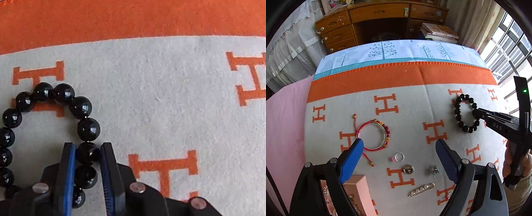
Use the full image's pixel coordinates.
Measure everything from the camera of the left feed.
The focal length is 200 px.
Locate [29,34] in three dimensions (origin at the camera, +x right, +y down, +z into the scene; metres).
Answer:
(-0.089, -0.065, 0.153)

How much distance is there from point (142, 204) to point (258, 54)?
15.2cm

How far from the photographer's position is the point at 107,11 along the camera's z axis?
0.517 ft

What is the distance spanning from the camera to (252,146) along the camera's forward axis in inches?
5.12

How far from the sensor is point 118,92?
0.140 meters

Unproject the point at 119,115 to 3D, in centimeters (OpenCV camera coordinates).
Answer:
(-0.9, 0.5, 13.6)

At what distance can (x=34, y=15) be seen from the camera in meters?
0.159

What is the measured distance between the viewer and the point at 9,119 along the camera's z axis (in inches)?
4.85

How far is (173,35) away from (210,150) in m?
0.090

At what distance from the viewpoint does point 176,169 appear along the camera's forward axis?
127 mm

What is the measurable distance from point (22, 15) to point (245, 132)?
0.720 ft

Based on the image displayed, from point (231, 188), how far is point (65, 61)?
0.155m

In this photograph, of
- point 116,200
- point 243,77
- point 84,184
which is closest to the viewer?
point 116,200

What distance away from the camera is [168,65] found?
14.5 cm

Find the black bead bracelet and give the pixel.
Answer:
(32, 140)

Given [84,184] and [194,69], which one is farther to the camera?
[194,69]

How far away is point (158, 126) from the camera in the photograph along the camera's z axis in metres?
0.134

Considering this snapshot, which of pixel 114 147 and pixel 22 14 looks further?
pixel 22 14
